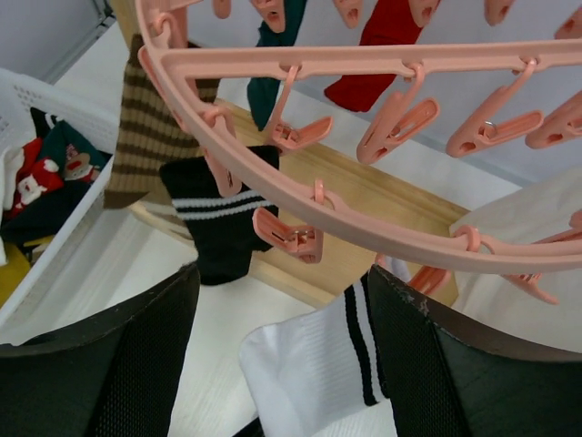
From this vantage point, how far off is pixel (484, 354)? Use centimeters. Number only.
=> 6.3
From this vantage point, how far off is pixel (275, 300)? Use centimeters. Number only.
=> 53.0
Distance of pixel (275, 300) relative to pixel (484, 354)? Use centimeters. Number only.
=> 48.0
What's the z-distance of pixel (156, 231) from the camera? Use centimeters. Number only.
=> 55.3
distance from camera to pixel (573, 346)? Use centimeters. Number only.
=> 31.0
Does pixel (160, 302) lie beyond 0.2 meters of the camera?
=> No.
